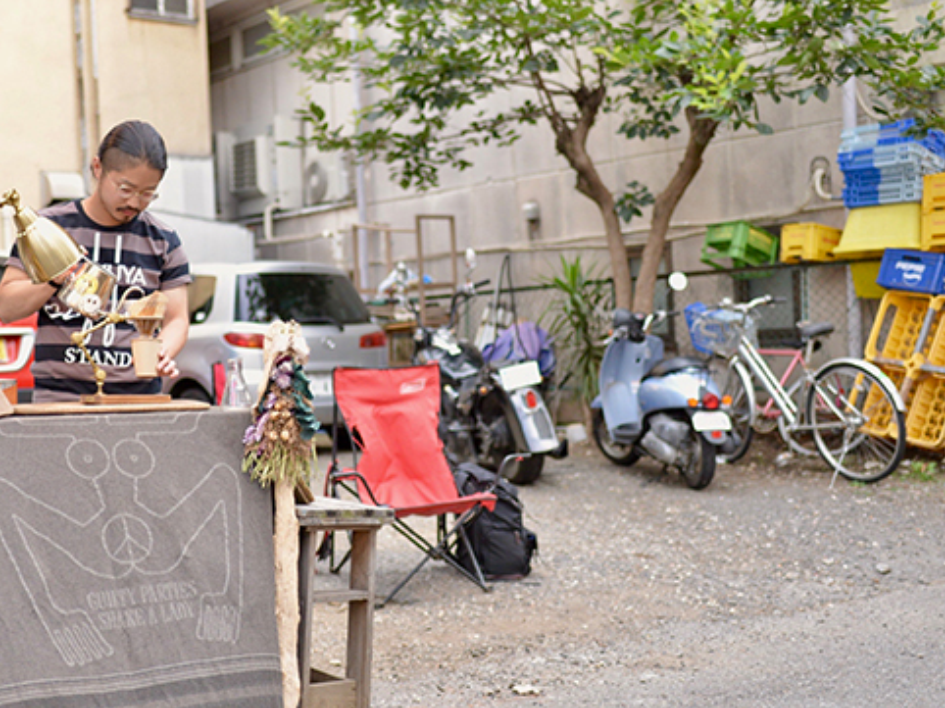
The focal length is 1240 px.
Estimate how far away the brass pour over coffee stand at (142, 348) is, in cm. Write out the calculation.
Opposite edges: (124, 300), (124, 404)
True span ~ 27.1 cm
Span in the image = 404 - 300 = 104 px
Distance = focal length * true span / span in the image = 1240 * 27.1 / 104 = 323.1 cm
